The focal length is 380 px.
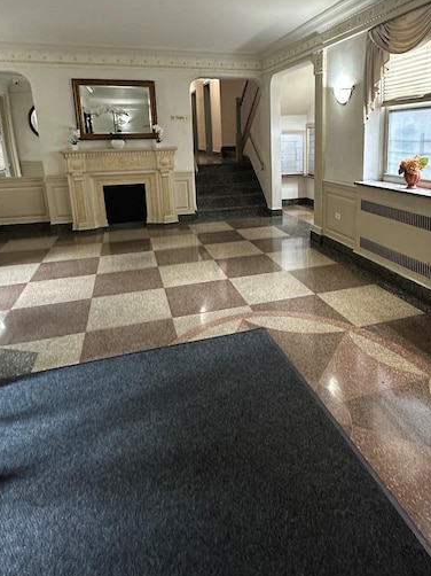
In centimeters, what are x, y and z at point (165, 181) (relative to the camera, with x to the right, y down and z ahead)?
(-83, -190, 656)

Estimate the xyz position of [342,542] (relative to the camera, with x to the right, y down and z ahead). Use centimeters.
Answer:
(49, 92, 157)

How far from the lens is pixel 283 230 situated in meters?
5.97

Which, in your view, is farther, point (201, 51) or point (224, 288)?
point (201, 51)

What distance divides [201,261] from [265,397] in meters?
2.64

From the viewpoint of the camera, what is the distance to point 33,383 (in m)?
2.74

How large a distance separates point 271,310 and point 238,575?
2.07 m

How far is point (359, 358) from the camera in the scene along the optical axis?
2.64 metres

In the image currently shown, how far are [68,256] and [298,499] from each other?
14.6 ft

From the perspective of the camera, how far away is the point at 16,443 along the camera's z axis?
227cm

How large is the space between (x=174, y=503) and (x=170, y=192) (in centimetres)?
550

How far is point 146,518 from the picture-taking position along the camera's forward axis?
1778mm

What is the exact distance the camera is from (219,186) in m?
7.41

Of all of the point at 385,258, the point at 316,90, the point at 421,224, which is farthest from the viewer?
the point at 316,90

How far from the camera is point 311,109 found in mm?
6993

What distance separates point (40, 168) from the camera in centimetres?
700

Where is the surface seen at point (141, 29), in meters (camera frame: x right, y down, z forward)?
(-0.98, -3.47, 4.71)

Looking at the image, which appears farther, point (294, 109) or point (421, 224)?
point (294, 109)

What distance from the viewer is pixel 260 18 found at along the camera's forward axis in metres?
4.07

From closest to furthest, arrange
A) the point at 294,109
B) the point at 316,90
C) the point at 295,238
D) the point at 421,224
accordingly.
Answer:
the point at 421,224 < the point at 316,90 < the point at 295,238 < the point at 294,109

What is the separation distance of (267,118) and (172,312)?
4.46m

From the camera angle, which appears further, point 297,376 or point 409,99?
point 409,99

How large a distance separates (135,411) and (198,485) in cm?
65
